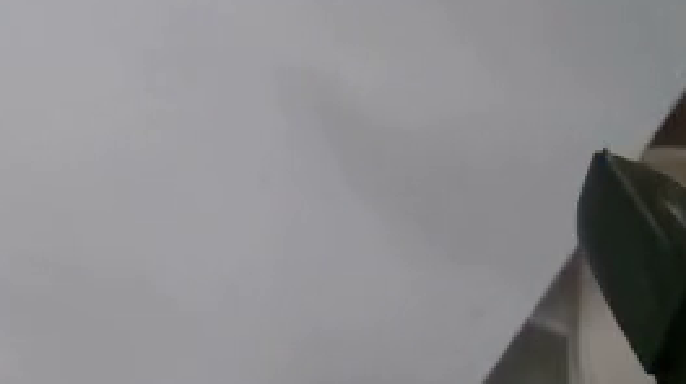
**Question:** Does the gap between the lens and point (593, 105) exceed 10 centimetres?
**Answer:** Yes.

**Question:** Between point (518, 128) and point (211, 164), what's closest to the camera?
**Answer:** Point (518, 128) is nearer.

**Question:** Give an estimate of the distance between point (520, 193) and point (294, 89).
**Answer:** My estimate is 8.3 centimetres.

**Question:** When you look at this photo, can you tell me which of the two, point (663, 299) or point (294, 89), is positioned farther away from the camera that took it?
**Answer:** It's point (294, 89).

